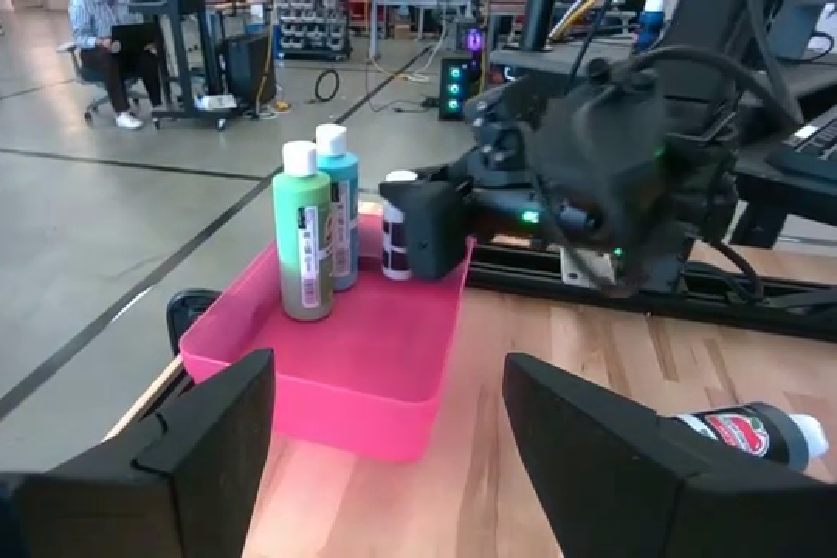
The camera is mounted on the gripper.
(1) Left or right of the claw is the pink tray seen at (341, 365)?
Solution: left
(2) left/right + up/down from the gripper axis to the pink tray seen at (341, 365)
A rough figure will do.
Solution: 1 inch left; 6 inches down
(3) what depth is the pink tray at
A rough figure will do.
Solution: 17 inches
